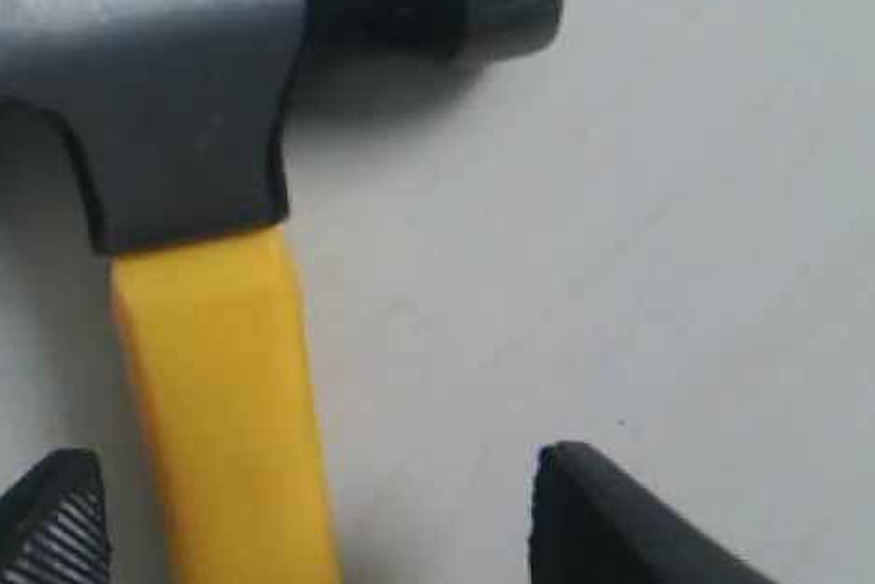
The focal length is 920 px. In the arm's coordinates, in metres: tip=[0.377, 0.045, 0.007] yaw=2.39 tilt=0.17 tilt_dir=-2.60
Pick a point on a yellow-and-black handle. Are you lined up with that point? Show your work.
Yellow-and-black handle: at (207, 312)
Going straight down, the gripper lands at: (319, 500)
Gap right in the picture ≈ -0.015 m
Gap up in the picture ≈ 0.026 m
Picture right, in the arm's axes = (cos(yaw), sin(yaw)) = (cos(2.39), sin(2.39)) = (-0.731, 0.683)
Picture up, in the arm's axes = (-sin(yaw), cos(yaw)) = (-0.683, -0.731)
Move = gap right × picture right + gap up × picture up = -0.015 × (-0.731, 0.683) + 0.026 × (-0.683, -0.731) = (-0.007, -0.029) m
New position = tip + move = (0.377, 0.045) + (-0.007, -0.029) = (0.370, 0.016) m
Length of the move = √((-0.007)² + (-0.029)²) = 0.030 m
Lined up (within 0.02 m)? 0.030 ≥ 0.02, so no
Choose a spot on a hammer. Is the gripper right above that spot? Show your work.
Hammer: at (156, 40)
Going straight down, the gripper lands at: (319, 500)
Gap right in the picture ≈ -0.021 m
Gap up in the picture ≈ 0.060 m
Picture right, in the arm's axes = (cos(yaw), sin(yaw)) = (cos(2.39), sin(2.39)) = (-0.731, 0.683)
Picture up, in the arm's axes = (-sin(yaw), cos(yaw)) = (-0.683, -0.731)
Move = gap right × picture right + gap up × picture up = -0.021 × (-0.731, 0.683) + 0.060 × (-0.683, -0.731) = (-0.026, -0.058) m
New position = tip + move = (0.377, 0.045) + (-0.026, -0.058) = (0.351, -0.013) m
Length of the move = √((-0.026)² + (-0.058)²) = 0.064 m
Lined up (within 0.02 m)? 0.064 ≥ 0.02, so no
